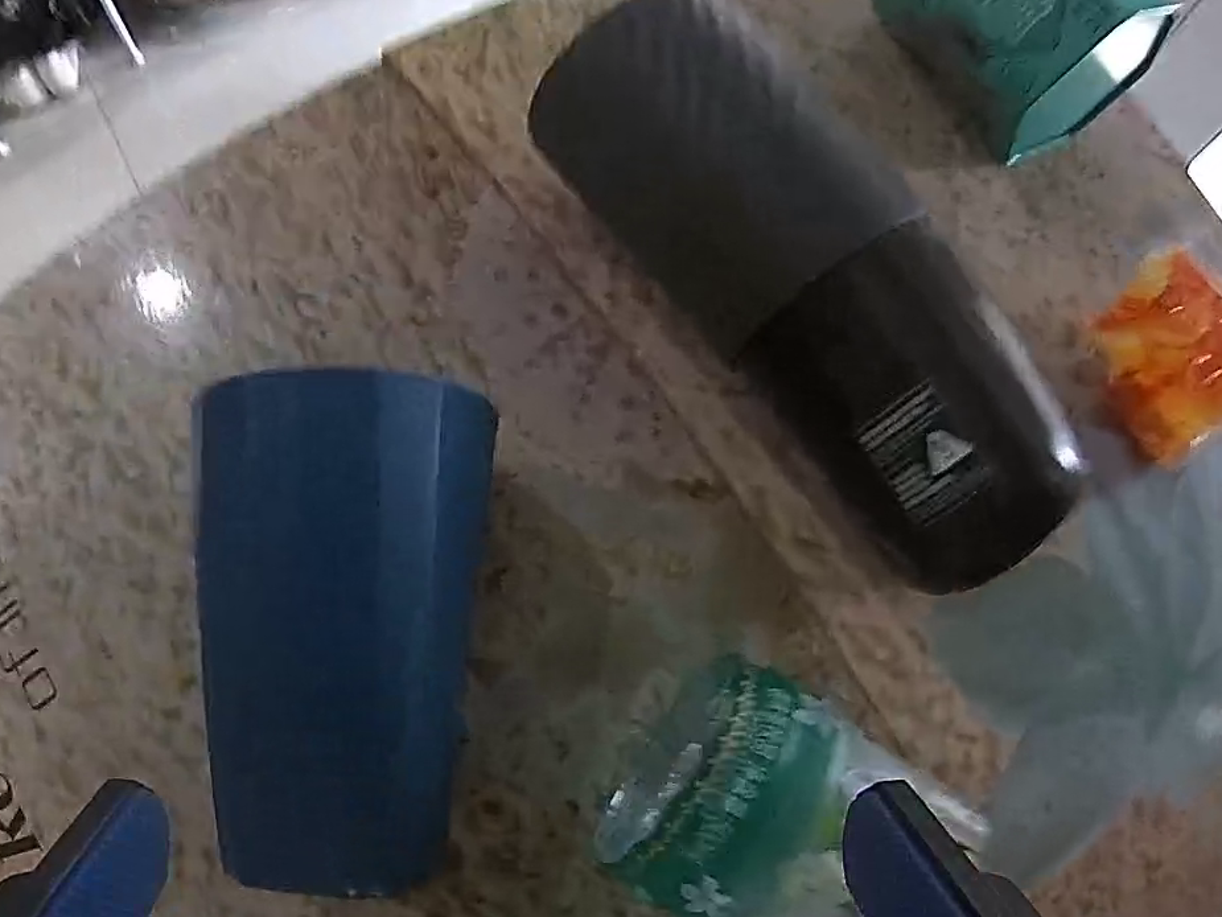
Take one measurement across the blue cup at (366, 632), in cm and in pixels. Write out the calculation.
Real size ≈ 6.4 cm
Edge pixels: (201, 632), (469, 632)
Size in pixels = 469 - 201 = 268 px
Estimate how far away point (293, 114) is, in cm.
26.7
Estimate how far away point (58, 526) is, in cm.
23.8
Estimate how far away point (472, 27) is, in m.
0.272
